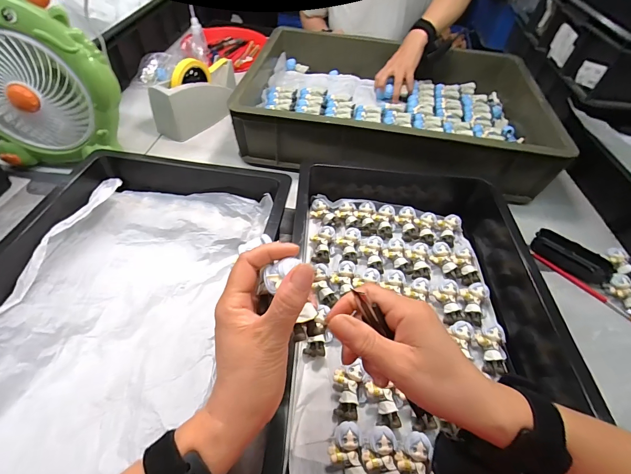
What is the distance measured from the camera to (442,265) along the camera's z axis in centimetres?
47.9

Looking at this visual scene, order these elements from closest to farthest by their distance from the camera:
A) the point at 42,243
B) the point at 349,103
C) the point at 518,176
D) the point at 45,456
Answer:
the point at 45,456 → the point at 42,243 → the point at 518,176 → the point at 349,103

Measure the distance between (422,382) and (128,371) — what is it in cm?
29.0

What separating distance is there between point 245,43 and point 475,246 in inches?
32.53

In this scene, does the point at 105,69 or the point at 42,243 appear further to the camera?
the point at 105,69

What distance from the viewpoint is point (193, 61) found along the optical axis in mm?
623

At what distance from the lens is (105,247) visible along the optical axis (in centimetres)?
44.0

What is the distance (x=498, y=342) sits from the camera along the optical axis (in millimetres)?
398

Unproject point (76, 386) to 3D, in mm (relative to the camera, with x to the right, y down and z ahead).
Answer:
(-241, 151, 328)

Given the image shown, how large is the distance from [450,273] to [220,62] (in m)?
0.612

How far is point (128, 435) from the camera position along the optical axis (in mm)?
287

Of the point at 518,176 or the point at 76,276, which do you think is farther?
the point at 518,176

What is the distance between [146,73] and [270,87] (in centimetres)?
30.5

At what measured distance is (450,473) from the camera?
24.2 centimetres

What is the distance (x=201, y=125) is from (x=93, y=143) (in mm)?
198

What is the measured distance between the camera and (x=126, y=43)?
72.3 centimetres

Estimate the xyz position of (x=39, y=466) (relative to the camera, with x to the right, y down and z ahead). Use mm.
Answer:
(-227, 189, 268)

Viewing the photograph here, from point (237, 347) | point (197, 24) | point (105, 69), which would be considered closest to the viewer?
point (237, 347)

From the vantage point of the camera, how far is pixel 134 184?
511 millimetres

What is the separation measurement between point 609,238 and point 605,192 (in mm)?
73

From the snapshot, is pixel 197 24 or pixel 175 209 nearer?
pixel 175 209

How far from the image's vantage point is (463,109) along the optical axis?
685 mm

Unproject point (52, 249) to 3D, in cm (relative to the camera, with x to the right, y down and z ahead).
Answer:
(-32.6, 1.6, 40.4)
